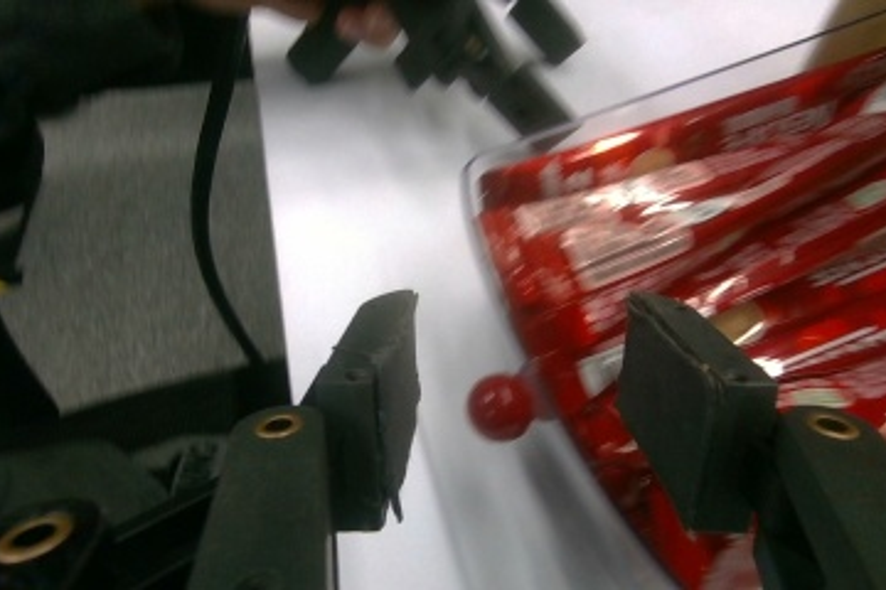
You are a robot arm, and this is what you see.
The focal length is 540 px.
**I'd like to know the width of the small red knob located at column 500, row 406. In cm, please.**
~1.6 cm

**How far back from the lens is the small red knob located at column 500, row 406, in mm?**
~130 mm

